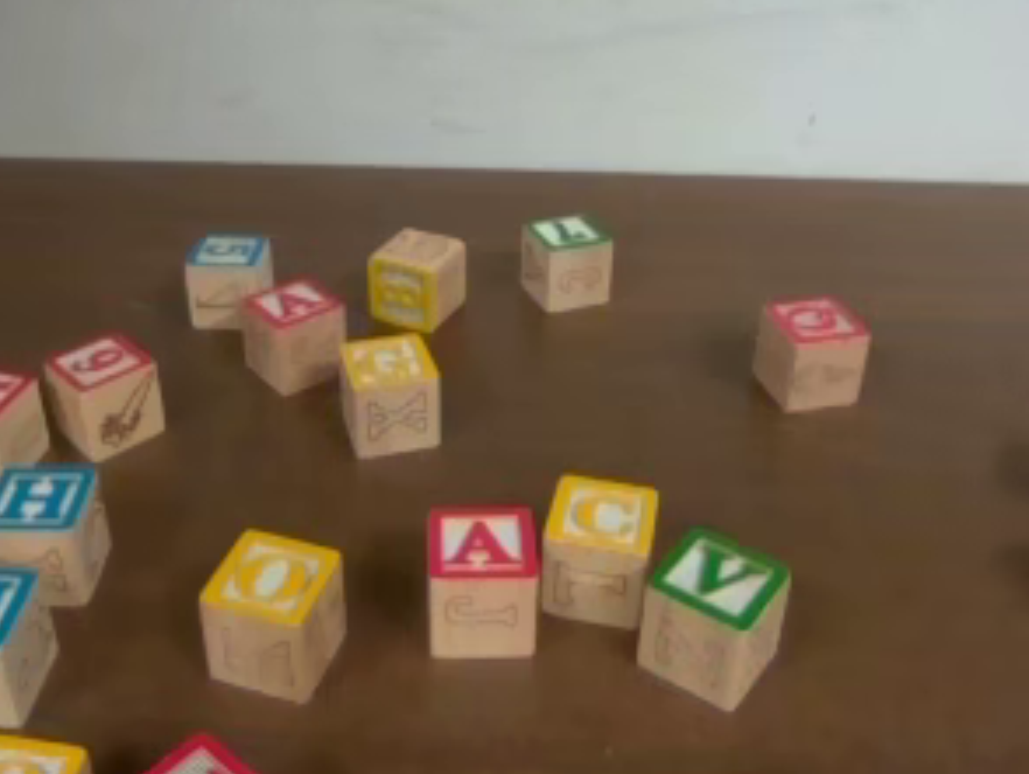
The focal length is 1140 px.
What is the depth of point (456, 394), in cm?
44.1
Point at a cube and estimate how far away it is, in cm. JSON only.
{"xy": [715, 611], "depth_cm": 29.8}
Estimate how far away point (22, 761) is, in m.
0.26
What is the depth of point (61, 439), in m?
0.41
